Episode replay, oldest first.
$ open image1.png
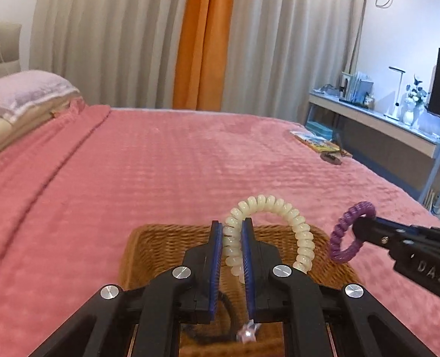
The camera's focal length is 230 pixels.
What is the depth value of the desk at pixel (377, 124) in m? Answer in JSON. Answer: {"result_m": 1.27}
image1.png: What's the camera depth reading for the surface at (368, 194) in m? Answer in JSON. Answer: {"result_m": 0.61}
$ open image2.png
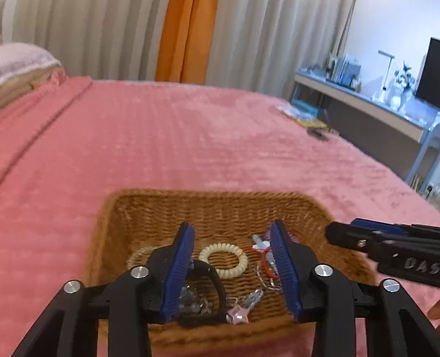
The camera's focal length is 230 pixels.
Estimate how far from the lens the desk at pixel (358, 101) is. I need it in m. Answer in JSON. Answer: {"result_m": 1.33}
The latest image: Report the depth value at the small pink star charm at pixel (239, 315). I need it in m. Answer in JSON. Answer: {"result_m": 0.20}
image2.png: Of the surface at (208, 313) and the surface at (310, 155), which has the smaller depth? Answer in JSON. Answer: {"result": "surface at (208, 313)"}
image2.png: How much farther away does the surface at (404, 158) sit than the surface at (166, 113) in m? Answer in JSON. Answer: {"result_m": 0.54}
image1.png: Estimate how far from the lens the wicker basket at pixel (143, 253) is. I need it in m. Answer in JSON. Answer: {"result_m": 0.29}
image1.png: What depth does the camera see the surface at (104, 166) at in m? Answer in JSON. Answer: {"result_m": 0.57}
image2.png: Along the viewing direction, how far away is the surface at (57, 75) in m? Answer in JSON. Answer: {"result_m": 0.86}
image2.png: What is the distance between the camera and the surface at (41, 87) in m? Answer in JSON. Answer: {"result_m": 0.72}
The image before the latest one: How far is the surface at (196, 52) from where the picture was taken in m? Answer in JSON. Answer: {"result_m": 1.66}
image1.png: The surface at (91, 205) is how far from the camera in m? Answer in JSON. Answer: {"result_m": 0.42}
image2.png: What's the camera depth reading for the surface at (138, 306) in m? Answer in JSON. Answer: {"result_m": 0.07}
